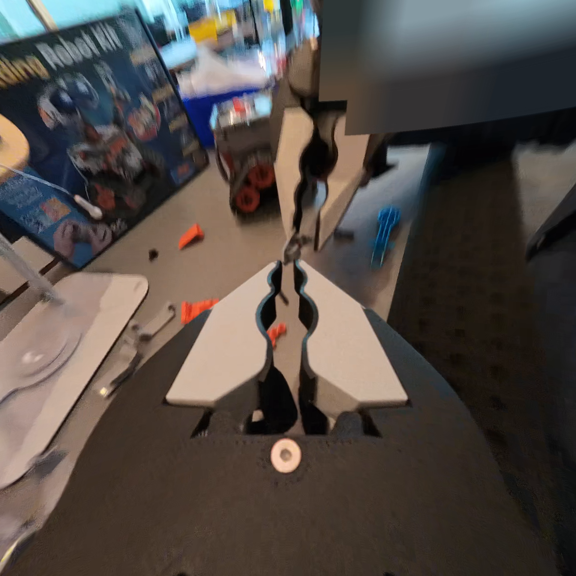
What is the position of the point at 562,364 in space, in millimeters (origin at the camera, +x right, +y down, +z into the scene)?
(188, 53, 165)

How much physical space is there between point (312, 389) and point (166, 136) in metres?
0.503

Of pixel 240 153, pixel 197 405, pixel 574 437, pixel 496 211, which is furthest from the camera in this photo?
pixel 240 153

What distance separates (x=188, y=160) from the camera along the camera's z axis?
1.520 ft

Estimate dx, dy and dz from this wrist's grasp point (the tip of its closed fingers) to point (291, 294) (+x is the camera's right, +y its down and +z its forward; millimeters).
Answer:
(4, 22, 113)

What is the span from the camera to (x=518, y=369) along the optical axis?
16.3 cm

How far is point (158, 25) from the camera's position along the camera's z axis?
3.076 metres

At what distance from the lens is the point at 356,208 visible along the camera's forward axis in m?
0.331

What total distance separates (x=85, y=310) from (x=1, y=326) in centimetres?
13.3

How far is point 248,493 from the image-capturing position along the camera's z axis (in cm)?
4.4

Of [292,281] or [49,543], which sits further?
[292,281]

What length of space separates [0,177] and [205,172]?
32.0cm

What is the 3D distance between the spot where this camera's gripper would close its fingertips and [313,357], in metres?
0.085

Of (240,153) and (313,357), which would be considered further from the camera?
(240,153)

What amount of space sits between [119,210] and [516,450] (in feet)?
1.707

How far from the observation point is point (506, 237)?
0.230m

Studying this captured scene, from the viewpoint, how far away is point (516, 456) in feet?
0.452

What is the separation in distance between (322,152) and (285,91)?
0.168 feet

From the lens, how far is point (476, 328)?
18.4 cm

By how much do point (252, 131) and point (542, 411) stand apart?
14.57 inches

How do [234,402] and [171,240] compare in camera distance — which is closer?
[234,402]

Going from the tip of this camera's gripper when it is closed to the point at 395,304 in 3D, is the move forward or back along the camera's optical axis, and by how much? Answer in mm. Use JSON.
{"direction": "forward", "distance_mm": 66}

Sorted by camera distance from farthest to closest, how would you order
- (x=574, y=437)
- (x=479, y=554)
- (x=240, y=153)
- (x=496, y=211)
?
(x=240, y=153) → (x=496, y=211) → (x=574, y=437) → (x=479, y=554)

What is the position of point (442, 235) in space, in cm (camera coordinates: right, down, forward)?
(15.7, -5.3, 24.5)

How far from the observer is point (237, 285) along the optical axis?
0.287 m

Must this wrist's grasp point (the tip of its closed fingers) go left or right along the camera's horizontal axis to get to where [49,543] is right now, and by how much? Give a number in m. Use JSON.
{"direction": "left", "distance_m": 0.041}

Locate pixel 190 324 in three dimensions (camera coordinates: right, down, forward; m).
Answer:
(-0.036, 0.013, 0.088)
